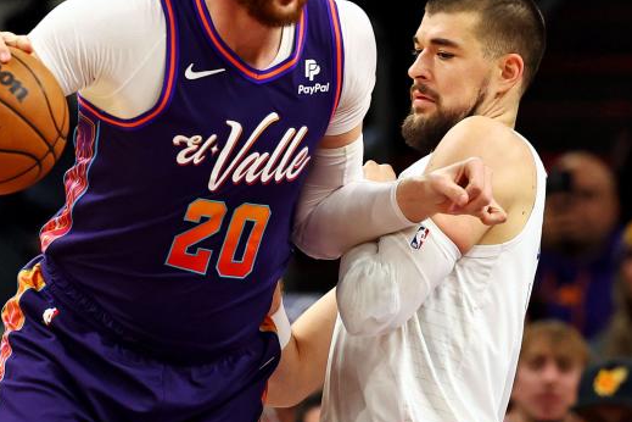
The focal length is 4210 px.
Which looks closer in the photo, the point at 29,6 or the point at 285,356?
the point at 285,356

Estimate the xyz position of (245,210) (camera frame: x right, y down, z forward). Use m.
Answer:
(-0.17, 0.00, 10.38)

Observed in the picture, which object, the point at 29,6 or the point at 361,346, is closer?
the point at 361,346

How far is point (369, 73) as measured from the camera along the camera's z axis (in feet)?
35.7

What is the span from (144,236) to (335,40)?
2.63 feet

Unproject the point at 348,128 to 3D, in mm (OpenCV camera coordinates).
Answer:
(85, -212, 10842)

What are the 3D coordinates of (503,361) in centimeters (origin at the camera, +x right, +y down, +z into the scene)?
(47, 37, 1047)

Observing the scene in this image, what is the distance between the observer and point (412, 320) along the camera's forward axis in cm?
1039

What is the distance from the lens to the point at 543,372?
1652 centimetres

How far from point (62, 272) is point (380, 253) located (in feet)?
2.62

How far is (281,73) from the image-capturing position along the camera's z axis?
10.4 meters

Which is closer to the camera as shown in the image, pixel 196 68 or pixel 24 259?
pixel 196 68

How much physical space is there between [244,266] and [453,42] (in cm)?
77

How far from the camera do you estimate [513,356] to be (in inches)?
417

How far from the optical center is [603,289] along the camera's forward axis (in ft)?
62.7

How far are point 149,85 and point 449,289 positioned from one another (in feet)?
3.09

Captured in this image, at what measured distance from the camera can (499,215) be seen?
984 centimetres

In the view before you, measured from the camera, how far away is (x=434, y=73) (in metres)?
10.6

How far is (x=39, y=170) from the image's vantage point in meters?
9.72

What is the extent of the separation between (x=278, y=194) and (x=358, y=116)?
0.47m

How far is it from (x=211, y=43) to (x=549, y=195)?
28.7ft
